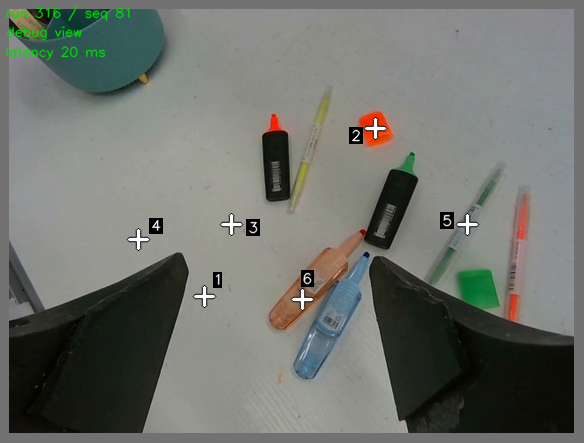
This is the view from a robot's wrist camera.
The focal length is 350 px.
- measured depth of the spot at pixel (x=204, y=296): 323 mm.
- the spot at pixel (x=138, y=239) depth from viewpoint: 356 mm.
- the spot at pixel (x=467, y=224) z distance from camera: 307 mm.
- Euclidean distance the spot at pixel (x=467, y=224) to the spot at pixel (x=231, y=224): 221 mm.
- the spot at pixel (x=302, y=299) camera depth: 297 mm.
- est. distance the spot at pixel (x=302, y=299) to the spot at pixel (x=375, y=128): 183 mm.
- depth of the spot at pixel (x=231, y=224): 345 mm.
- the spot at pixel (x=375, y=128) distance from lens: 345 mm.
